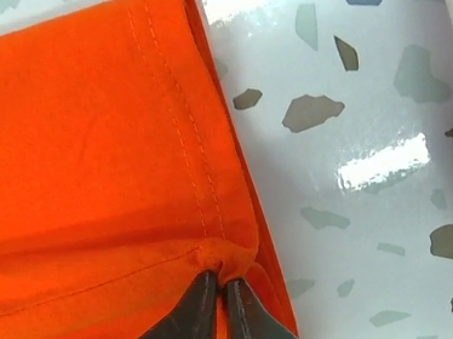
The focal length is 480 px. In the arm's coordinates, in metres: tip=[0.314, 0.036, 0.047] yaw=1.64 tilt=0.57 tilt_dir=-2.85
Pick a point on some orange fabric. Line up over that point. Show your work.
Orange fabric: at (34, 193)
Where the gripper would land: (230, 258)
Offset right in the image ≈ -0.075 m
Offset up in the image ≈ 0.020 m
Image right, in the arm's axes = (cos(yaw), sin(yaw)) = (cos(1.64), sin(1.64)) = (-0.069, 0.998)
Image up, in the arm's axes = (-sin(yaw), cos(yaw)) = (-0.998, -0.069)
Move = offset right × image right + offset up × image up = -0.075 × (-0.069, 0.998) + 0.020 × (-0.998, -0.069) = (-0.015, -0.076) m
Target = tip + move = (0.314, 0.036) + (-0.015, -0.076) = (0.299, -0.040) m
Length of the move = √((-0.015)² + (-0.076)²) = 0.077 m
Lined up to begin with (within 0.02 m)? 0.077 ≥ 0.02, so no
